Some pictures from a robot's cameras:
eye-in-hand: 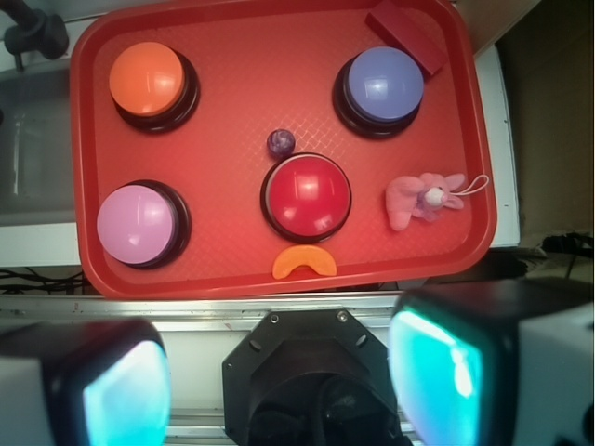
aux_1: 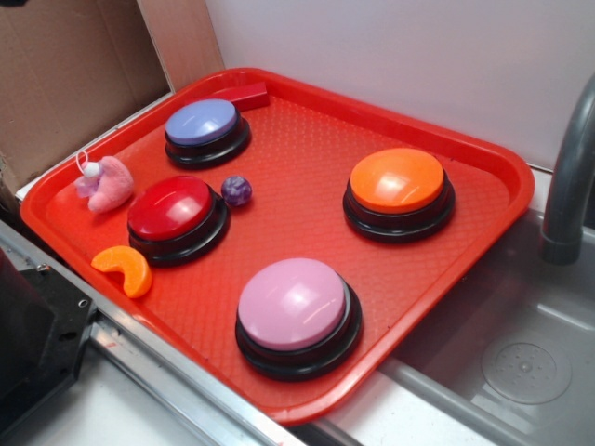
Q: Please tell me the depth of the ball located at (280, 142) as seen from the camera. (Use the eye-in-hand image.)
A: 10.9 in
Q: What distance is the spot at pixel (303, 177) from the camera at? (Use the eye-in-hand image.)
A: 10.6 in
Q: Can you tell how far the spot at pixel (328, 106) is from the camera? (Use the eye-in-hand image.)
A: 12.0 in
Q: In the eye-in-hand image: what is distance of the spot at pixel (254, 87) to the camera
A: 12.0 in
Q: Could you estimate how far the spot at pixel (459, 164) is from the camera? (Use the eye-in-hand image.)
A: 12.1 in
